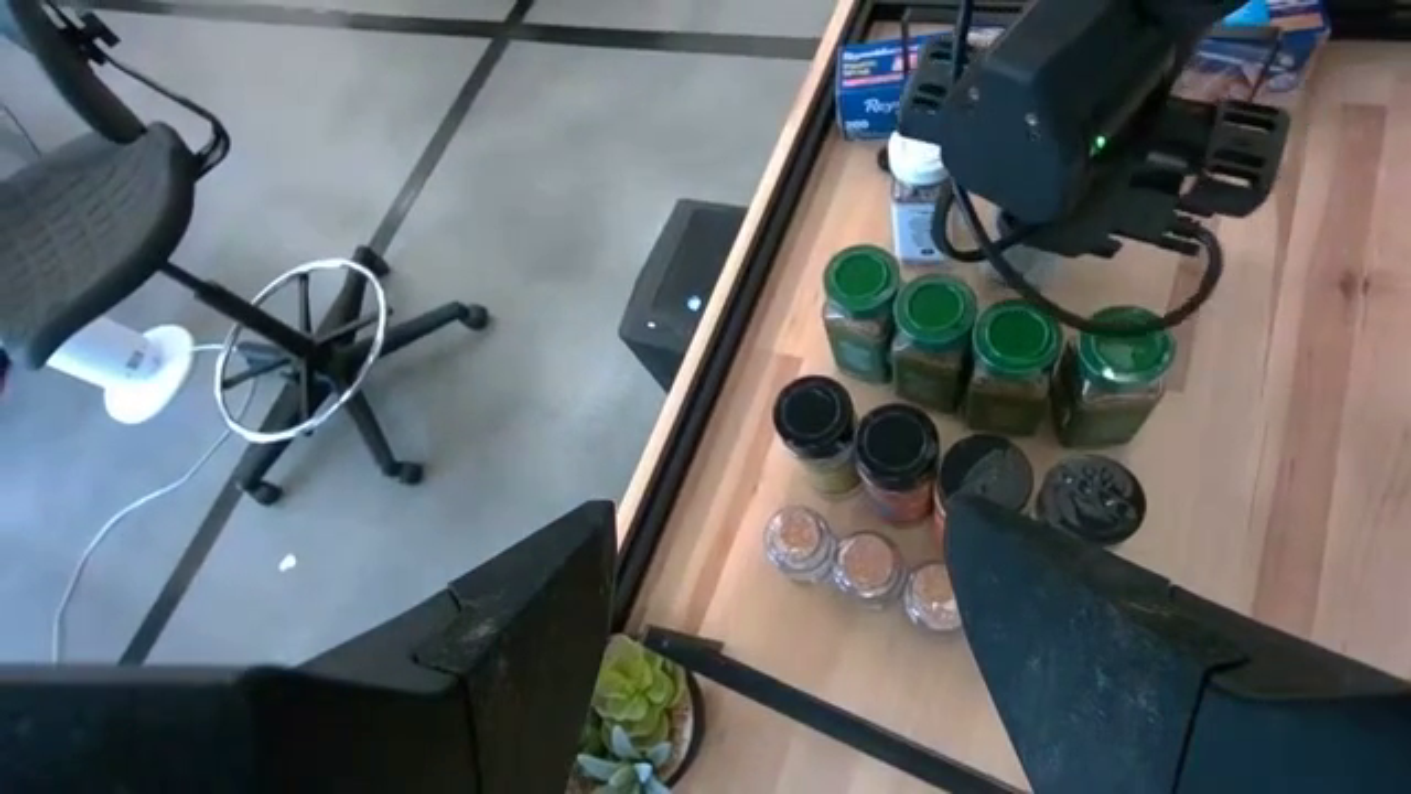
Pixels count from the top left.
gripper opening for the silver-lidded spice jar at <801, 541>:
41 mm
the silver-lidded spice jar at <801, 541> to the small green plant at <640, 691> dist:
135 mm
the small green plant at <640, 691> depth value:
430 mm
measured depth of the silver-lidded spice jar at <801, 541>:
409 mm
